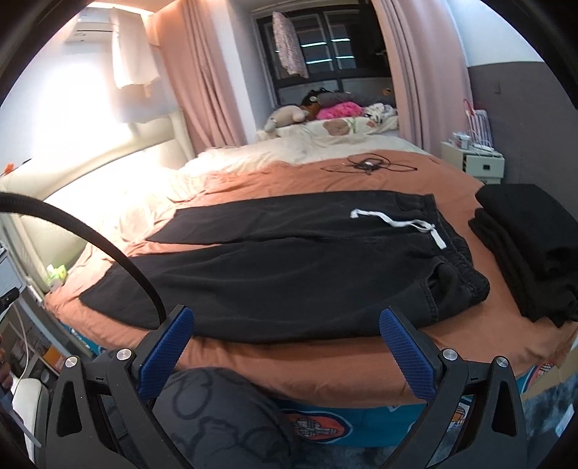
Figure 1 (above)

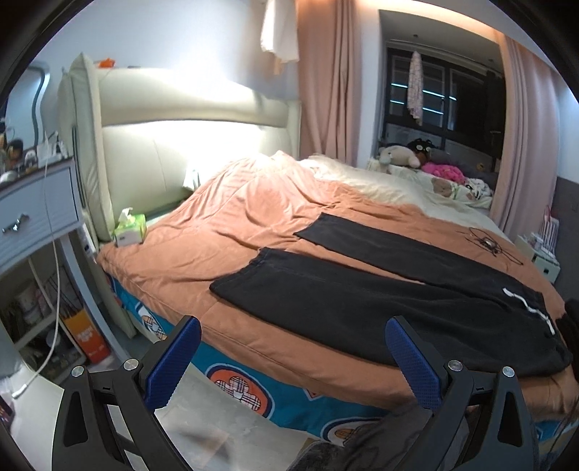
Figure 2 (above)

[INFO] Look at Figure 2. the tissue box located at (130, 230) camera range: 478 mm.
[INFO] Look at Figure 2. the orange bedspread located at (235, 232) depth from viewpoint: 656 mm.
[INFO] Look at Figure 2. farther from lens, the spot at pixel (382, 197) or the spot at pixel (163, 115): The spot at pixel (382, 197).
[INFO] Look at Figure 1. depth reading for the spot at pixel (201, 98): 1167 mm.
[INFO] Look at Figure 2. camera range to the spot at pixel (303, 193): 929 mm.
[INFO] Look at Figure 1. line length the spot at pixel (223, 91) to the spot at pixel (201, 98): 158 mm.
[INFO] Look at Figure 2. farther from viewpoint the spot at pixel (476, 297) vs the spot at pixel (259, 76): The spot at pixel (259, 76).
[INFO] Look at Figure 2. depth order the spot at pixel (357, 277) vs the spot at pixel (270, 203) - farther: The spot at pixel (270, 203).
